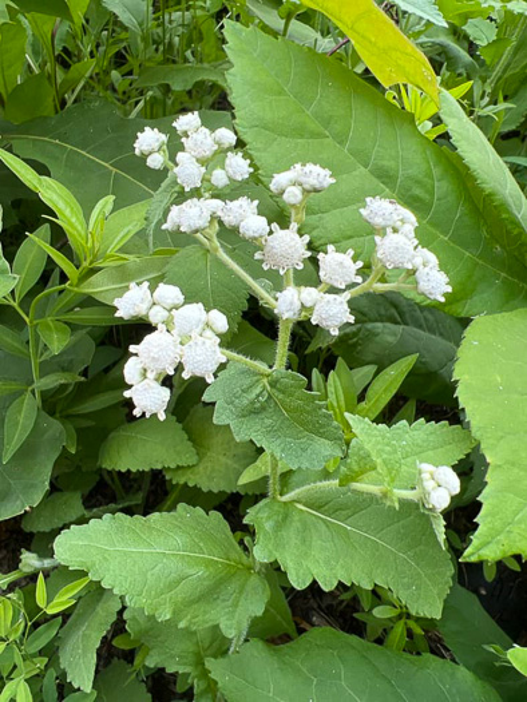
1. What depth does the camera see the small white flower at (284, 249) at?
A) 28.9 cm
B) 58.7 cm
A
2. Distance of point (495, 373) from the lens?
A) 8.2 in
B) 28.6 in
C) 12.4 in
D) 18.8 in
C
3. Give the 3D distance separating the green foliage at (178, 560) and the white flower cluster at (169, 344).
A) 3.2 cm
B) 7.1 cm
B
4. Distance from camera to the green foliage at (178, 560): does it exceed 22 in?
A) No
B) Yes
A
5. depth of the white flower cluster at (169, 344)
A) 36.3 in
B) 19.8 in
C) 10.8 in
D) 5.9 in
C
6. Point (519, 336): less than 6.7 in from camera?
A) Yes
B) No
B
